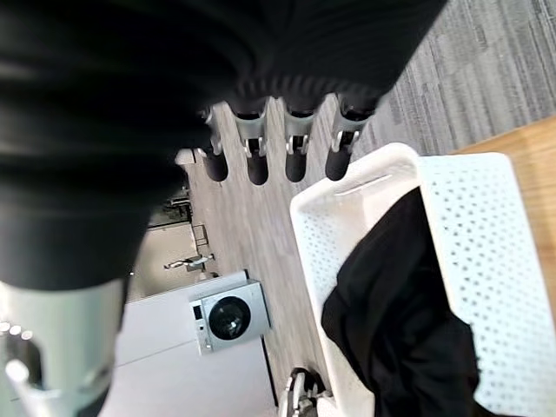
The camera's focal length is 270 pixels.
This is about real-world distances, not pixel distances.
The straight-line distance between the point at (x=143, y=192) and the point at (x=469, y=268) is 0.22 m.
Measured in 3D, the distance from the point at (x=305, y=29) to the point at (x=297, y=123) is 0.09 m.
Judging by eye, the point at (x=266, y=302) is 2.00 m from the camera.
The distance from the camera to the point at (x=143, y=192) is 0.06 m.
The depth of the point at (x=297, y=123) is 0.15 m.
